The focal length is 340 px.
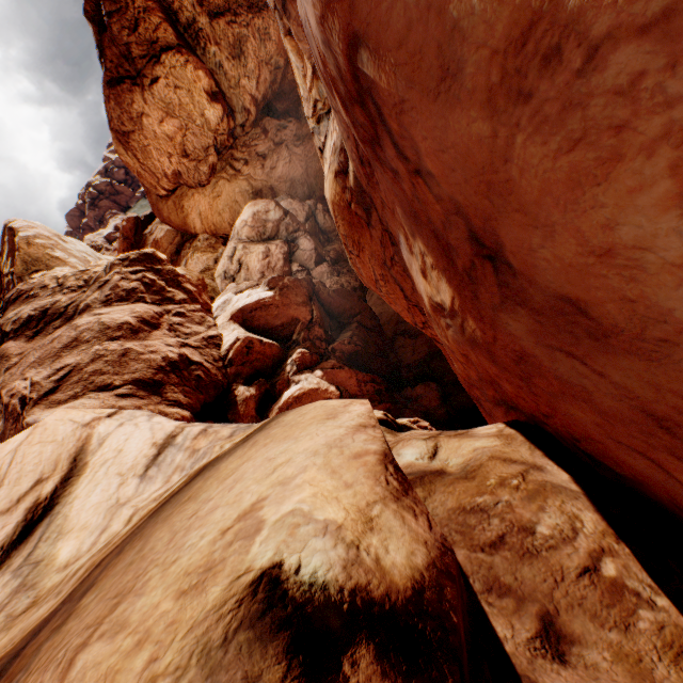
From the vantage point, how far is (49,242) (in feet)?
108

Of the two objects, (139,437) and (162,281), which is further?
(162,281)

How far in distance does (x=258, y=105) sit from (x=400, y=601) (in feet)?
129

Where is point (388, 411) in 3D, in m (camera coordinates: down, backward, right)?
(4.06, -19.83, 2.76)

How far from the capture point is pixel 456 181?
12.7 feet

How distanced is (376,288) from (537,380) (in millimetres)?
7579

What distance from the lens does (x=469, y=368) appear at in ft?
25.4

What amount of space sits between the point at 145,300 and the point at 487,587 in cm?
2238

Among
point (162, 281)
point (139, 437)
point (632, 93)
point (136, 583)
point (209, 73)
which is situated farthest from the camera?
point (209, 73)

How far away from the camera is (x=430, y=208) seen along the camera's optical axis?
17.1 feet

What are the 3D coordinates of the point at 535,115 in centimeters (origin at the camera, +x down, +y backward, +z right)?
(-166, -251, 143)

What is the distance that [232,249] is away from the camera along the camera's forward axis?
31.6 metres

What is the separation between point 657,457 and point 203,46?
36.9 m

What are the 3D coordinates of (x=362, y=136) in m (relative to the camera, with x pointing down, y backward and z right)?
(-3.39, -5.63, 0.34)

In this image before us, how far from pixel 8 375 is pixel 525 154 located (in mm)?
23917

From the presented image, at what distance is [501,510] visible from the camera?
4.84 metres

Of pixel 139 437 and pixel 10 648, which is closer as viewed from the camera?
pixel 10 648

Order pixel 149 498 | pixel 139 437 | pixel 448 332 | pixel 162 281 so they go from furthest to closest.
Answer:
pixel 162 281, pixel 448 332, pixel 139 437, pixel 149 498

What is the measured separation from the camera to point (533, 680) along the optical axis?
333 cm

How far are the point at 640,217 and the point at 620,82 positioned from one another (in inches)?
33.6

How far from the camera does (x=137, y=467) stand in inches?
194

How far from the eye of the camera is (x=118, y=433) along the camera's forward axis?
224 inches

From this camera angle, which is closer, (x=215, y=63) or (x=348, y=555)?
(x=348, y=555)
